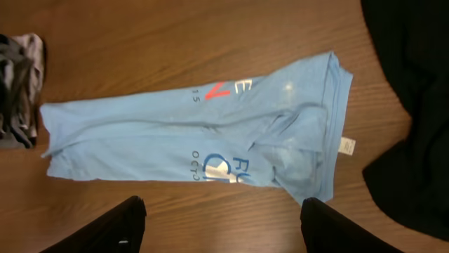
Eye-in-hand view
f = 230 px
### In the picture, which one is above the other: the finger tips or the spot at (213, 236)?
the finger tips

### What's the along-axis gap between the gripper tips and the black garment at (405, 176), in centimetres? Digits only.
21.5

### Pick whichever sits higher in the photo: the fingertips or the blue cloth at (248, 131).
the blue cloth at (248, 131)

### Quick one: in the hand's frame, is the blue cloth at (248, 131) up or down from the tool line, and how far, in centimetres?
down 12.3

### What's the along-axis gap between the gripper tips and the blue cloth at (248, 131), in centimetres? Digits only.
32.8

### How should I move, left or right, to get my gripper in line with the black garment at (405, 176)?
right

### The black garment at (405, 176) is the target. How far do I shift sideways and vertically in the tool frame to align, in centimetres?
right 28.2 and down 14.4

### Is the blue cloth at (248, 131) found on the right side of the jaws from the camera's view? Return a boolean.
true

